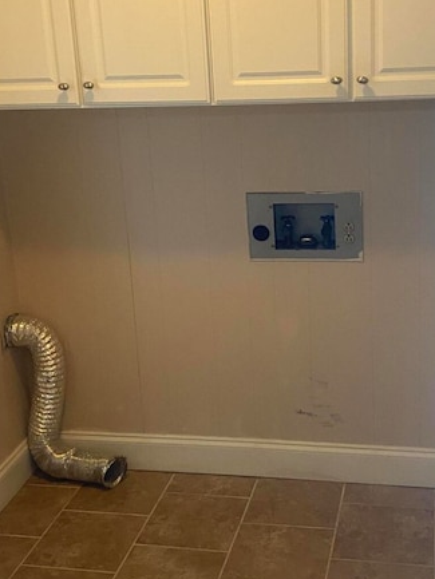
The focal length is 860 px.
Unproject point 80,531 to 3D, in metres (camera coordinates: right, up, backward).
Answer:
(-0.47, -0.84, -3.03)

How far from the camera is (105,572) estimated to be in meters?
2.79

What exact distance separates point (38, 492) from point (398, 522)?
135 centimetres

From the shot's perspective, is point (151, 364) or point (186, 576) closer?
point (186, 576)

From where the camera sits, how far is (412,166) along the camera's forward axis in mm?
2820

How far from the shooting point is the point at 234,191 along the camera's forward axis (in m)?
3.01

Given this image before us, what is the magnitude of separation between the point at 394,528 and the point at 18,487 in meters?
1.42

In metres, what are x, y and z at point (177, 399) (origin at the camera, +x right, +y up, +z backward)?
(-0.15, -0.42, -3.31)

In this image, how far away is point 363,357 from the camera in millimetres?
3062

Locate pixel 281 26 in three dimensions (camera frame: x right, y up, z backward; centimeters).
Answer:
(19, 78, -250)

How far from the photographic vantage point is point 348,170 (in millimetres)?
2877

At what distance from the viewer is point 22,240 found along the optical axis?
3268mm

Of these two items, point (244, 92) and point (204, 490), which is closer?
point (244, 92)

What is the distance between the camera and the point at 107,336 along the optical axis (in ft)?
10.8

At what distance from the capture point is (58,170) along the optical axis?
3142 millimetres

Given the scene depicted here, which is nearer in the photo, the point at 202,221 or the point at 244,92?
the point at 244,92

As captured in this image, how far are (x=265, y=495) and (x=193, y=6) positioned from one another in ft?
5.66

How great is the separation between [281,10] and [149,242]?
1019 mm

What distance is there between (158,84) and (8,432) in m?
1.46

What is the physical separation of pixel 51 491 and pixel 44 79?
5.06 feet

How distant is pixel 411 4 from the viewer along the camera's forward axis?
240cm
